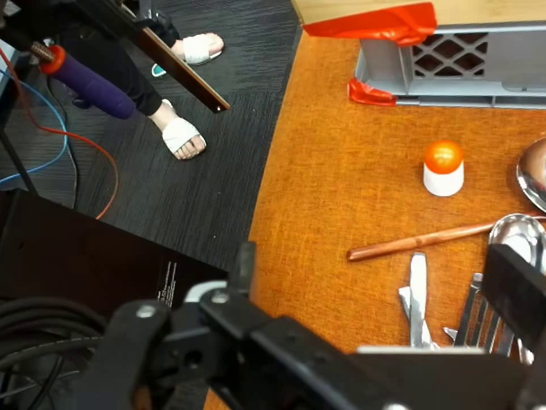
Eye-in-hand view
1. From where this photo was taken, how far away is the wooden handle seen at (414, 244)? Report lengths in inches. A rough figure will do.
approximately 14 inches
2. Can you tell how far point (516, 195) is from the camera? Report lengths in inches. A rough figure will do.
approximately 13 inches
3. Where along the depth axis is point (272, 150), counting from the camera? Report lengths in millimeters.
approximately 500 millimeters
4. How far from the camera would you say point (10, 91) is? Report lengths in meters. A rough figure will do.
approximately 1.69 meters
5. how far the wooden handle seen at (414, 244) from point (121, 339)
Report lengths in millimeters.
approximately 299 millimeters
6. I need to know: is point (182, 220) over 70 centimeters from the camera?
yes
